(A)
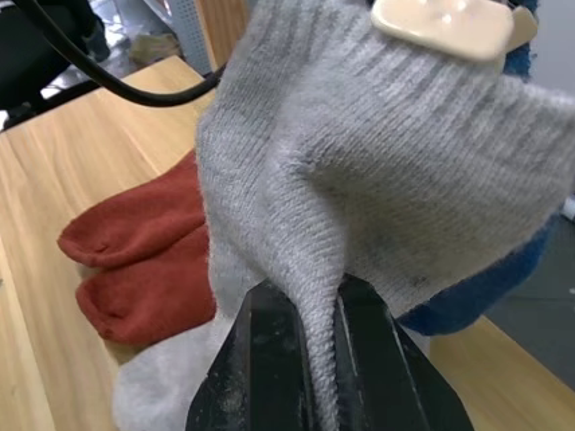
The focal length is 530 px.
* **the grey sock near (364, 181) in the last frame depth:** 3 inches
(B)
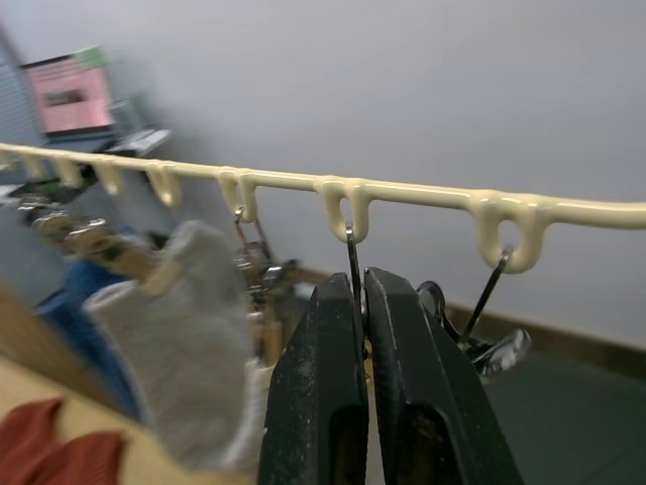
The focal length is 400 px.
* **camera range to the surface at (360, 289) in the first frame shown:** 3 inches
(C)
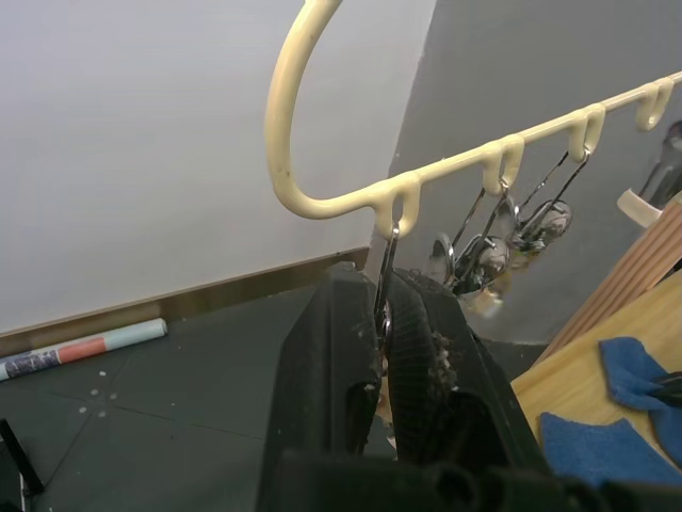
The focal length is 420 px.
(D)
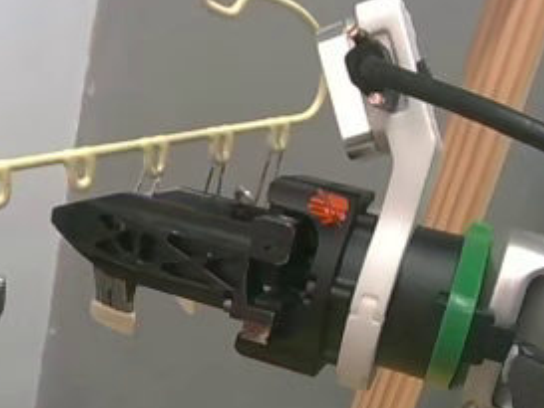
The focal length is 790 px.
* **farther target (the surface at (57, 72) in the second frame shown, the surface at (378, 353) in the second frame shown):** the surface at (57, 72) in the second frame shown
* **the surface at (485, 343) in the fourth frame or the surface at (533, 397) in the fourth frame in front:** the surface at (533, 397) in the fourth frame
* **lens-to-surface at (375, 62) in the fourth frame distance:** 9 inches
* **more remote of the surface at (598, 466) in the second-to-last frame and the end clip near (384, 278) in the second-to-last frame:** the surface at (598, 466) in the second-to-last frame
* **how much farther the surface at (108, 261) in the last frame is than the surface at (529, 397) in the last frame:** 5 inches
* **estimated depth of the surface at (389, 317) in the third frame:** 3 inches
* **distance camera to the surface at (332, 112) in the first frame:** 3 inches
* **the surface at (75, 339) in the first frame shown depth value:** 13 inches
